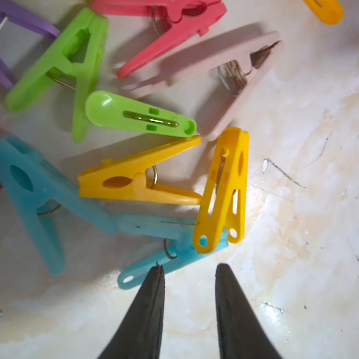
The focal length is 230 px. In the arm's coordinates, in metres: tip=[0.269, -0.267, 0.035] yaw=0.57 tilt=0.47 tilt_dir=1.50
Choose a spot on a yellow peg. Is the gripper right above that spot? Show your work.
Yellow peg: pixel (225, 189)
Where the gripper would land: (176, 261)
Offset right in the picture ≈ 0.019 m
Offset up in the picture ≈ 0.034 m
Picture right, in the arm's axes = (cos(yaw), sin(yaw)) = (cos(0.57), sin(0.57)) = (0.842, 0.540)
Picture up, in the arm's axes = (-sin(yaw), cos(yaw)) = (-0.540, 0.842)
Move = offset right × picture right + offset up × picture up = 0.019 × (0.842, 0.540) + 0.034 × (-0.540, 0.842) = (-0.002, 0.039) m
Target = tip + move = (0.269, -0.267) + (-0.002, 0.039) = (0.267, -0.228) m
Length of the move = √((-0.002)² + 0.039²) = 0.039 m
Lined up (within 0.02 m)? 0.039 ≥ 0.02, so no
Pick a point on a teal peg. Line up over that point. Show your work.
Teal peg: pixel (169, 262)
Where the gripper would land: (176, 261)
Offset right in the picture ≈ -0.002 m
Offset up in the picture ≈ -0.002 m
Picture right, in the arm's axes = (cos(yaw), sin(yaw)) = (cos(0.57), sin(0.57)) = (0.842, 0.540)
Picture up, in the arm's axes = (-sin(yaw), cos(yaw)) = (-0.540, 0.842)
Move = offset right × picture right + offset up × picture up = -0.002 × (0.842, 0.540) + (-0.002) × (-0.540, 0.842) = (-0.001, -0.003) m
Target = tip + move = (0.269, -0.267) + (-0.001, -0.003) = (0.268, -0.270) m
Length of the move = √((-0.001)² + (-0.003)²) = 0.003 m
Lined up before the move (within 0.02 m)? 0.003 < 0.02, so yes
